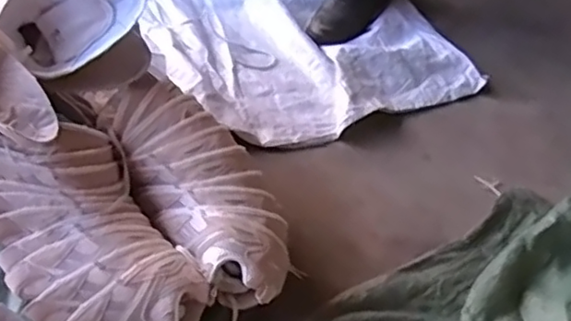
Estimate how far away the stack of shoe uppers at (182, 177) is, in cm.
92.0
